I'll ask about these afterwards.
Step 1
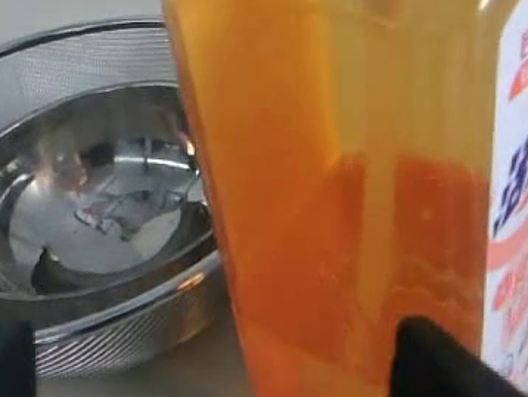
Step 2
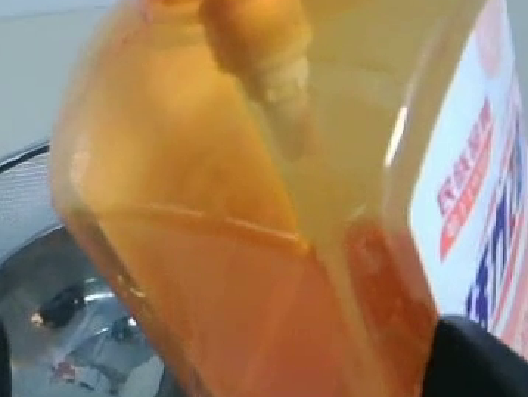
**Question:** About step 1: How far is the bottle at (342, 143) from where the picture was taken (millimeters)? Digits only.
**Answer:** 157

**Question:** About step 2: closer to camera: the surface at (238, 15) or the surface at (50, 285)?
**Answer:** surface at (238, 15)

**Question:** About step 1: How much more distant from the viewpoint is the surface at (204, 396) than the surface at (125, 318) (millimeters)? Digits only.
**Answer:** 61

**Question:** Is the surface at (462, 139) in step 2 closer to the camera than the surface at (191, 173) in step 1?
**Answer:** yes

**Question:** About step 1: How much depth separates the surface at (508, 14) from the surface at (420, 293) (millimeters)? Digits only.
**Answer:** 44

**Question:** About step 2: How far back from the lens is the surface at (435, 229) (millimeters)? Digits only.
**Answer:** 110

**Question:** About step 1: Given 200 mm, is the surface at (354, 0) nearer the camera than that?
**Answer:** yes

